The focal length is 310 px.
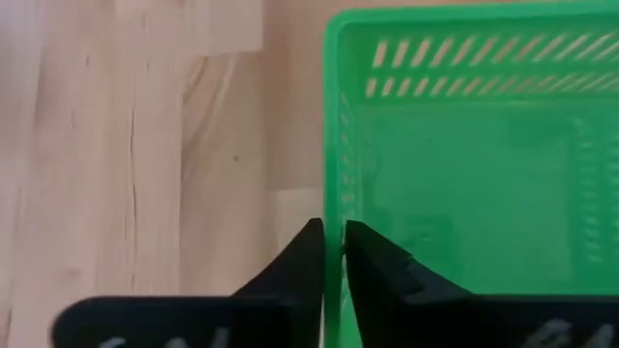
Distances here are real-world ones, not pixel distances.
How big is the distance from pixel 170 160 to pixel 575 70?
192 millimetres

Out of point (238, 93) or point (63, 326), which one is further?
point (238, 93)

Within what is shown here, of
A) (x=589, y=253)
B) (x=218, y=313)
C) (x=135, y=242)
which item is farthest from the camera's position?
(x=135, y=242)

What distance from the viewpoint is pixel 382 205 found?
0.15 m

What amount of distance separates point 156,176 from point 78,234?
0.05 metres

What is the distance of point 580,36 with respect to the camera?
10.7 centimetres

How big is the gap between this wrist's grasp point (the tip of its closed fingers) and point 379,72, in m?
0.07

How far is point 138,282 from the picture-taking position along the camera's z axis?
161mm

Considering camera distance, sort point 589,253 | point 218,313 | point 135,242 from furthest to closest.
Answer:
point 135,242 > point 589,253 > point 218,313

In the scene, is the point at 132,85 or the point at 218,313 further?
the point at 132,85

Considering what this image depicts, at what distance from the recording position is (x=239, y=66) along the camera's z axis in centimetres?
17.6

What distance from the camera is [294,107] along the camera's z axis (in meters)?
0.17

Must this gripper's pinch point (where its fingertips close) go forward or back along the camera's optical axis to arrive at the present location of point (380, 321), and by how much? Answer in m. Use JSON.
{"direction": "back", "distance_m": 0.038}

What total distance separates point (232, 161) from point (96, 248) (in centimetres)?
8.8

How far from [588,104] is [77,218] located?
265mm

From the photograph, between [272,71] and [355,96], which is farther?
[272,71]

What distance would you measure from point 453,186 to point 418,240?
3.0 cm

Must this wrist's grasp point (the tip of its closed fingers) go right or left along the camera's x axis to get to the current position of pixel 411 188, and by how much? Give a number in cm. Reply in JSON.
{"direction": "right", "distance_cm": 3.8}

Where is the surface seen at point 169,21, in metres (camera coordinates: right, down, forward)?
(-0.083, -0.093, 0.188)

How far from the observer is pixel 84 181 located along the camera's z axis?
17.6 centimetres

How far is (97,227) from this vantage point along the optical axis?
17.0 cm

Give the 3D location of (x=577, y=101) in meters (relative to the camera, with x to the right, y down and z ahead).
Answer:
(0.127, -0.035, 0.145)

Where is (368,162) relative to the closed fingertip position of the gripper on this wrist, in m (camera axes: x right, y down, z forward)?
(0.018, -0.025, 0.041)

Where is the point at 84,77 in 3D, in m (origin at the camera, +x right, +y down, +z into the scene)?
(-0.135, -0.060, 0.188)

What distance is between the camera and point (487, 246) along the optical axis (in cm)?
14.1

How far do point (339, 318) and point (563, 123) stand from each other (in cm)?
14.1

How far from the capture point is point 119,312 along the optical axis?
0.04 metres
